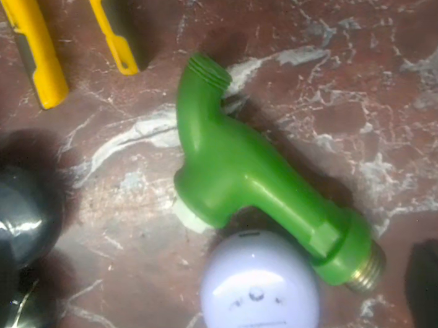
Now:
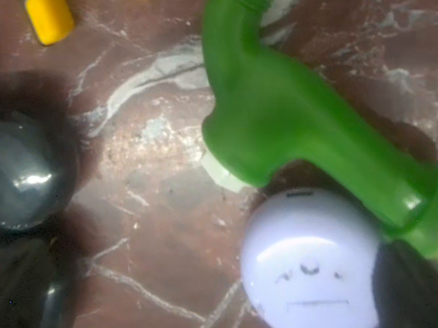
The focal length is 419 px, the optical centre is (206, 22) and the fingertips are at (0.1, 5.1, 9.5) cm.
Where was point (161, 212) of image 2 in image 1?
[133, 255]
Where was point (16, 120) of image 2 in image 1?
[11, 173]
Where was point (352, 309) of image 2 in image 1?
out of view
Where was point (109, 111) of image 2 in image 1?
[93, 166]
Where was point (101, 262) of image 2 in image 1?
[76, 302]
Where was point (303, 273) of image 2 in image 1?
[251, 300]
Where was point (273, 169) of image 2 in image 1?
[230, 213]
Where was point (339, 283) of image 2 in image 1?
[279, 306]
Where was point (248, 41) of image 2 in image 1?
[213, 110]
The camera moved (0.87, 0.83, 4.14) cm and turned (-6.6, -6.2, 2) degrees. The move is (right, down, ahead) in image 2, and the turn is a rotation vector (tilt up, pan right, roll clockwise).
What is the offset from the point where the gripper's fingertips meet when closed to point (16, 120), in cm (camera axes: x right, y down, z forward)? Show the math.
In image 1: (11, 173)
Lens distortion: small
With the camera's turn undone = (11, 173) rotated by (6.6, 6.2, -2) degrees = (73, 121)
Shift in x = 73 - 16 = 57 px
Pixels from centre = 73 - 206 = -133 px
Depth = (focal length · move right - pixels from centre · move ahead) / shift = (419 · 0.87 - (-133) · 4.14) / 57 = (364.53 - (-550.62)) / 57 = 915.15 / 57 = 16.1 cm
Right of the camera ≈ -7.3 cm
Down from the camera ≈ 3.5 cm
From the fingertips = (right, down, depth) - fingertips = (-7.3, 3.5, 16.1) - (0.1, 5.1, 9.5) = (-7.4, -1.6, 6.6) cm
Would the fingertips close on that exact spot? no
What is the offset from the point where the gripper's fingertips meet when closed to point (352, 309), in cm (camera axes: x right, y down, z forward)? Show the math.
In image 1: out of view, so can't triangulate
Depth ≈ 13.3 cm
Right of the camera ≈ 4.7 cm
Down from the camera ≈ 8.5 cm
From the fingertips = (right, down, depth) - fingertips = (4.7, 8.5, 13.3) - (0.1, 5.1, 9.5) = (4.6, 3.4, 3.8) cm
Would the fingertips close on that exact spot? no
